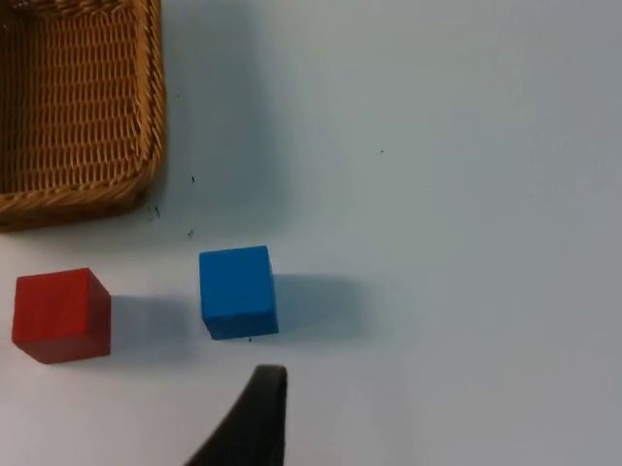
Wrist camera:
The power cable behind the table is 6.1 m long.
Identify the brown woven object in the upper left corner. A wicker basket
Estimate the true distance between point column 367, row 400 and the blue cube at column 238, row 292. [inches] No need to be exact. Just the number. 5
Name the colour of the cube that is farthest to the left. Red
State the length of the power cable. The power cable is 6.1 m long.
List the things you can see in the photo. A woven basket, a red cube, a blue cube and a dark gripper part are on or above a pale surface.
Is the camera more than 11 inches away from the blue cube at column 238, row 292? Return a boolean. true
